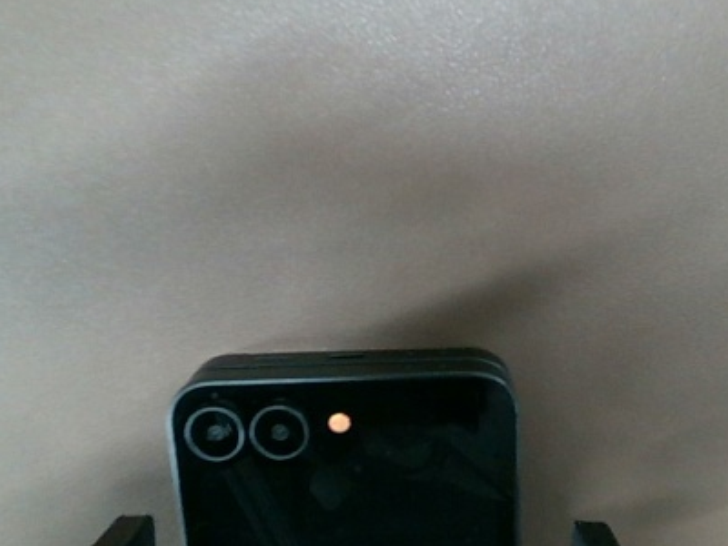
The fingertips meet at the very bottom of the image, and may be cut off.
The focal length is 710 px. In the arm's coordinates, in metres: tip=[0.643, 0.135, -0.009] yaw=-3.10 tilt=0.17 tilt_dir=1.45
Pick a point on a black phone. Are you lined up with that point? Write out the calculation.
Black phone: at (350, 535)
Where the gripper would land: (365, 536)
Offset right in the image ≈ -0.002 m
Offset up in the image ≈ 0.010 m
Image right, in the arm's axes = (cos(yaw), sin(yaw)) = (cos(-3.10), sin(-3.10)) = (-0.999, -0.042)
Image up, in the arm's axes = (-sin(yaw), cos(yaw)) = (0.042, -0.999)
Move = offset right × image right + offset up × image up = -0.002 × (-0.999, -0.042) + 0.010 × (0.042, -0.999) = (0.002, -0.010) m
New position = tip + move = (0.643, 0.135) + (0.002, -0.010) = (0.645, 0.125) m
Length of the move = √(0.002² + (-0.010)²) = 0.010 m
Lined up (within 0.02 m)? 0.010 < 0.02, so yes
